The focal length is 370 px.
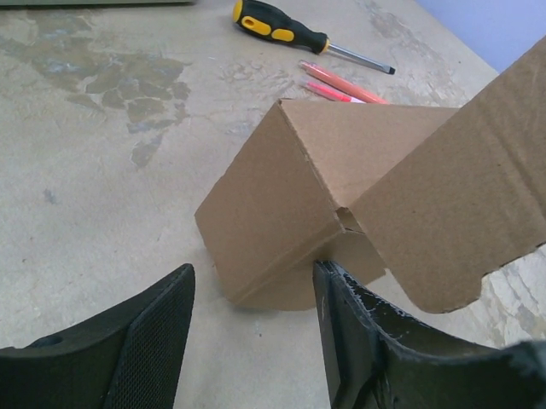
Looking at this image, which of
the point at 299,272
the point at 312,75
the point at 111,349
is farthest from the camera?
the point at 312,75

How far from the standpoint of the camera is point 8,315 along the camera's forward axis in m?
0.17

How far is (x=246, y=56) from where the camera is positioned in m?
0.34

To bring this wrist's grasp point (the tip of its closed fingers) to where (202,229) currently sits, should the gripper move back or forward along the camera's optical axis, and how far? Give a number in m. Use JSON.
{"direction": "forward", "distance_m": 0.042}

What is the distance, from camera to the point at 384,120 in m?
0.17

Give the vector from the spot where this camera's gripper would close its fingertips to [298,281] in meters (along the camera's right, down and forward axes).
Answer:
(0.017, 0.009, 0.016)

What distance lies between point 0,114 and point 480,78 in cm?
57.9

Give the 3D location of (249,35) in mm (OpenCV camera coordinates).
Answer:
(-23, -168, 364)

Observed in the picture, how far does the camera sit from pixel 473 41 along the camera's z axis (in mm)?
613

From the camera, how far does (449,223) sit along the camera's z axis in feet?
0.31

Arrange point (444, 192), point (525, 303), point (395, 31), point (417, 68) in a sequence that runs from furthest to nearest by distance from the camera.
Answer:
1. point (395, 31)
2. point (417, 68)
3. point (525, 303)
4. point (444, 192)

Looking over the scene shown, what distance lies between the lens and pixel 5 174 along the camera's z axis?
0.20 m

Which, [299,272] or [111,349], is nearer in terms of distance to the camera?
[111,349]

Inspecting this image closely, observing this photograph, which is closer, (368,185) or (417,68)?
(368,185)

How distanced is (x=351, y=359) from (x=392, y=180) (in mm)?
52

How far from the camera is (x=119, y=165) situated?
0.23m

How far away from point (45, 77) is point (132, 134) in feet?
0.23

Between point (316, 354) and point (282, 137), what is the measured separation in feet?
0.45

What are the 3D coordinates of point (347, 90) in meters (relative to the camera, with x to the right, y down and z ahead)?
(0.075, -0.115, 0.368)

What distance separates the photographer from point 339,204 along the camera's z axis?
0.12 m

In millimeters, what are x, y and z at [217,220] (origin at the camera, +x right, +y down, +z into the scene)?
(-27, 8, 179)

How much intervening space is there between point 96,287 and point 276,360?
0.341 feet

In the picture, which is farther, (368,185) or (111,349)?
(368,185)

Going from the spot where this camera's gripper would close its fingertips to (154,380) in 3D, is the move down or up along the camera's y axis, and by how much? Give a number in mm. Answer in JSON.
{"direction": "down", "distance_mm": 20}

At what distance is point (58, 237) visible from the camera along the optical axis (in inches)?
7.69

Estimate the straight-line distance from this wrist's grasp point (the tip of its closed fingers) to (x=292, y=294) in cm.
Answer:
4.0

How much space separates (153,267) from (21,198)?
0.08 meters
